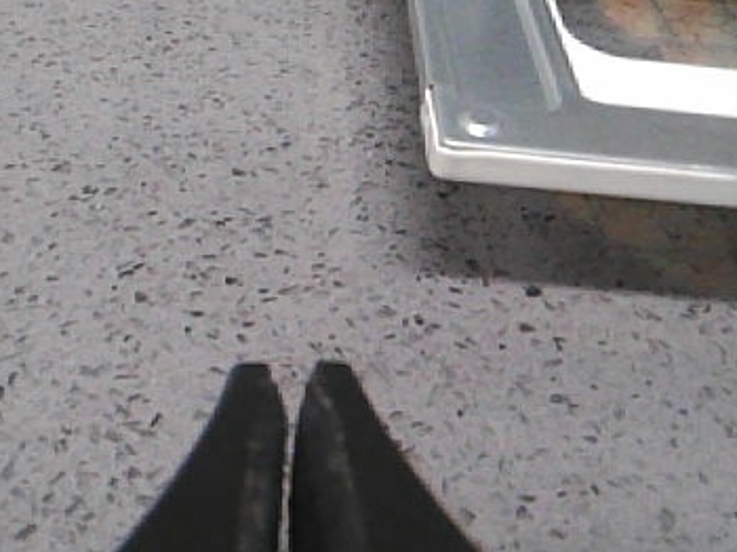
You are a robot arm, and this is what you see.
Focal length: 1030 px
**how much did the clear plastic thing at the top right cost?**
can't tell from a photo

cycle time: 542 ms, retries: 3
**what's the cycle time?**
The cycle time is 542 ms.

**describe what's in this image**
Two dark gripper fingers point over a grey speckled surface, with the corner of a clear plastic tray or lid with a whitish rim at the top right.

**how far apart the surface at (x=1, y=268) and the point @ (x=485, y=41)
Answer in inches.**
Approximately 4.0 inches.

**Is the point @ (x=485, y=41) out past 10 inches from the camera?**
No.

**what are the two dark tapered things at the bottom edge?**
the gripper's fingers

